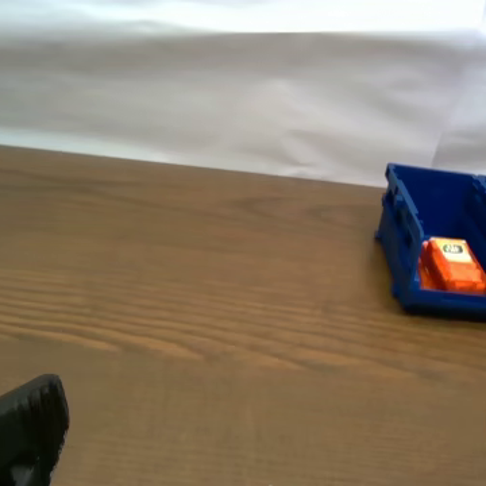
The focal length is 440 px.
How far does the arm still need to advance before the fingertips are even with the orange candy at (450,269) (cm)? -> 26.3 centimetres.
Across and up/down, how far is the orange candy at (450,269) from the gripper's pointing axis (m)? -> Right 0.138 metres / down 0.112 metres.
